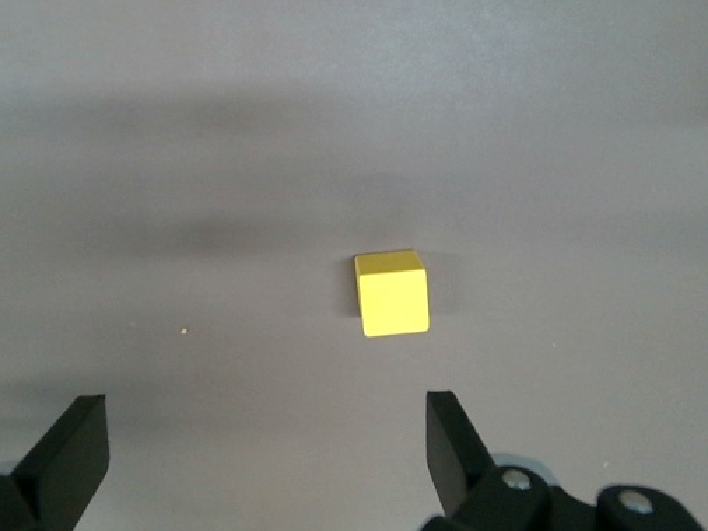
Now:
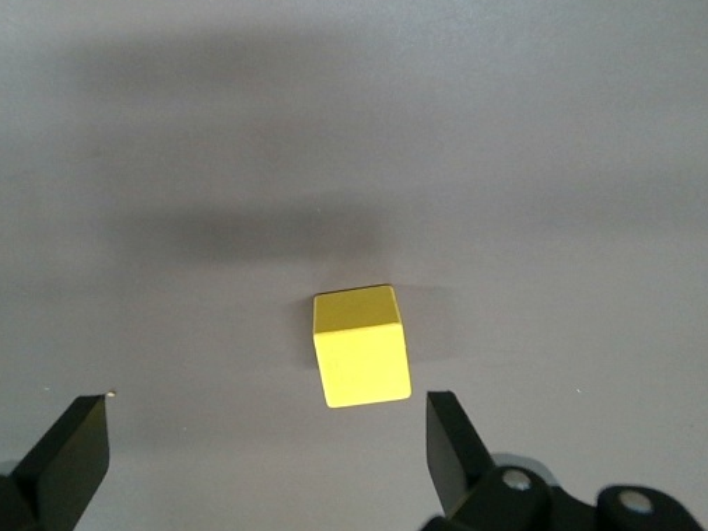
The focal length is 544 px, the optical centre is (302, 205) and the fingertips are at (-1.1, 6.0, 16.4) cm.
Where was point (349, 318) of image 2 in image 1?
[383, 267]
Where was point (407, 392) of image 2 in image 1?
[426, 327]
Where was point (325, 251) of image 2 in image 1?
[365, 220]
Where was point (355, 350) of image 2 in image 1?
[387, 291]
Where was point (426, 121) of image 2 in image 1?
[447, 125]
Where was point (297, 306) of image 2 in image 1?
[341, 264]
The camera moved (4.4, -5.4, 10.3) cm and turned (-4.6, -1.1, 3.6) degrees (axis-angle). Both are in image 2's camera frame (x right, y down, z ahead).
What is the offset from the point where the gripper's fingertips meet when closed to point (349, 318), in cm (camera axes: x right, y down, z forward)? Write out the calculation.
In image 1: (383, 267)
Lens distortion: small
Without the rotation = (383, 267) rotated by (4.6, 1.1, -3.6) degrees = (396, 218)
Parallax in y = 218 - 318 = -100 px
Pixels from centre = 218 - 205 = 13 px
Depth = (focal length · move down - pixels from centre · move ahead) / parallax = (544 · (-5.4) - 13 · 10.3) / (-100) = (-2937.6 - 133.9) / (-100) = -3071.5 / (-100) = 30.7 cm
Right of the camera = (x - centre x) · depth / focal length = (349 - 302) · 30.7 / 544 = 2.7 cm
Down from the camera = (y - centre y) · depth / focal length = (318 - 205) · 30.7 / 544 = 6.4 cm
From the fingertips = (right, down, depth) - fingertips = (2.7, 6.4, 30.7) - (-1.1, 6.0, 16.4) = (3.8, 0.4, 14.3) cm
Between the fingers? no
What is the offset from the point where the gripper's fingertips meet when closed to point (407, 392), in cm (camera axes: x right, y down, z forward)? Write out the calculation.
In image 1: (426, 327)
Lens distortion: small
Without the rotation = (426, 327) rotated by (4.6, 1.1, -3.6) degrees = (441, 274)
Parallax in y = 274 - 392 = -118 px
Pixels from centre = 274 - 205 = 69 px
Depth = (focal length · move down - pixels from centre · move ahead) / parallax = (544 · (-5.4) - 69 · 10.3) / (-118) = (-2937.6 - 710.7) / (-118) = -3648.3 / (-118) = 30.9 cm
Right of the camera = (x - centre x) · depth / focal length = (407 - 302) · 30.9 / 544 = 6.0 cm
Down from the camera = (y - centre y) · depth / focal length = (392 - 205) · 30.9 / 544 = 10.6 cm
From the fingertips = (right, down, depth) - fingertips = (6.0, 10.6, 30.9) - (-1.1, 6.0, 16.4) = (7.1, 4.6, 14.5) cm
Between the fingers? no
